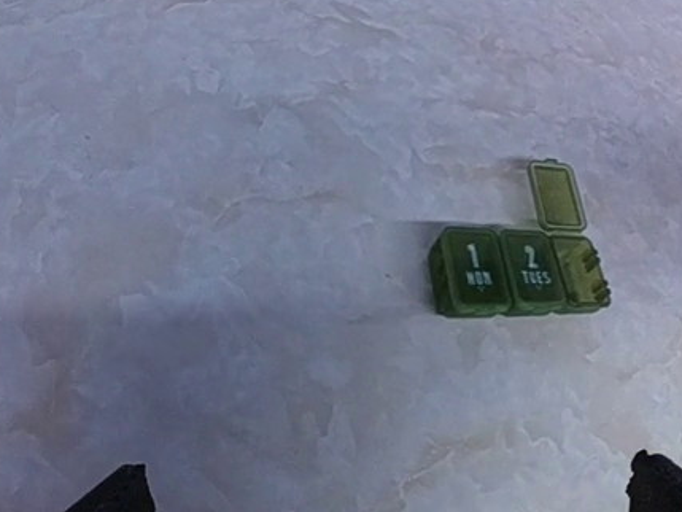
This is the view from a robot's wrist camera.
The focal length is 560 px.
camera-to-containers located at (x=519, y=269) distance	24 cm.
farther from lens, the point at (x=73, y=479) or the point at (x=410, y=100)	The point at (x=410, y=100).
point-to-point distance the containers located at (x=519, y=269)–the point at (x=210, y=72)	19 cm.
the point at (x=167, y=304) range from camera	23 cm.
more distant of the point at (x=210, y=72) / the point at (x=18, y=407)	The point at (x=210, y=72).
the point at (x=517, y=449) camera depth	23 cm.
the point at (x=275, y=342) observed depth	23 cm.
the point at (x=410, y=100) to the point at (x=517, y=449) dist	20 cm.
